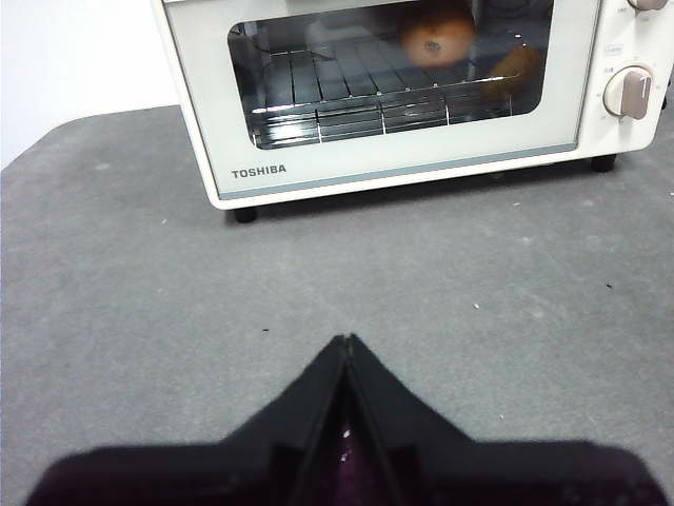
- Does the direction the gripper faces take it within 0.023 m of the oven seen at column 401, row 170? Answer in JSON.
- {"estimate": false}
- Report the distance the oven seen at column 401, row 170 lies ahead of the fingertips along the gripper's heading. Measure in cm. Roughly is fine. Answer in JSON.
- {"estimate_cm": 28}
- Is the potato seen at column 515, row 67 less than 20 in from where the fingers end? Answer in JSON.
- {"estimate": true}
